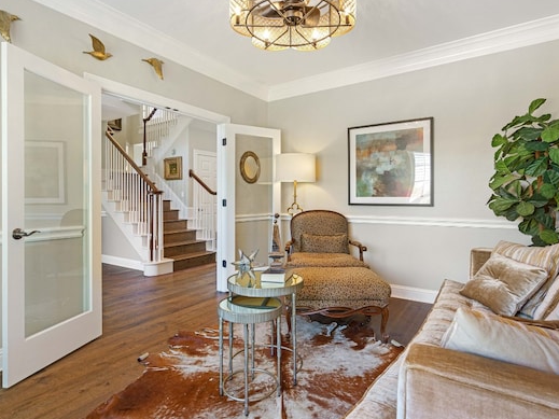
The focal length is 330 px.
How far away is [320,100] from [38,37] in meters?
2.95

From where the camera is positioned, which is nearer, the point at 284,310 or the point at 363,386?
the point at 363,386

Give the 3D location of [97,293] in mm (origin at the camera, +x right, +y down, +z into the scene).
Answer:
(-1475, 679, 2697)

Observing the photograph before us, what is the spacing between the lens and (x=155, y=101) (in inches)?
127

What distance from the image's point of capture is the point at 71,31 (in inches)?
101

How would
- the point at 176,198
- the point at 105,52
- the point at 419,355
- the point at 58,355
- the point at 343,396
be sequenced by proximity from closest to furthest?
1. the point at 419,355
2. the point at 343,396
3. the point at 58,355
4. the point at 105,52
5. the point at 176,198

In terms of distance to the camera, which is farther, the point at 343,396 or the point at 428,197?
the point at 428,197

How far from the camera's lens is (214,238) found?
6.42m

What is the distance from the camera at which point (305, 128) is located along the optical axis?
441cm

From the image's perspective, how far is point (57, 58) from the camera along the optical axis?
248cm

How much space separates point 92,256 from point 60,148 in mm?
867

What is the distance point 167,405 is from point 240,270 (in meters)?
0.81

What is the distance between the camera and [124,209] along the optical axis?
5.62 metres

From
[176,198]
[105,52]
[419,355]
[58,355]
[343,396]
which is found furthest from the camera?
[176,198]

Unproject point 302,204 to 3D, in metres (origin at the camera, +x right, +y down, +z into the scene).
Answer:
(0.30, -0.07, 4.47)

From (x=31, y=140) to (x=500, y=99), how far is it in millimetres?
3945

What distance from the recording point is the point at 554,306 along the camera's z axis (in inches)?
65.2

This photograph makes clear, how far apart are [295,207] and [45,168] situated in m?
2.86

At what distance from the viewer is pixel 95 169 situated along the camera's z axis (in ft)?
8.73

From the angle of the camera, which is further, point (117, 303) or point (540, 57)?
point (117, 303)

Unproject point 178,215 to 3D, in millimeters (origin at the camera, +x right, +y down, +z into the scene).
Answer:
(-2032, 128, 6682)

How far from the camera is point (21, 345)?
205cm

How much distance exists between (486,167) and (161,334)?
3.38 meters
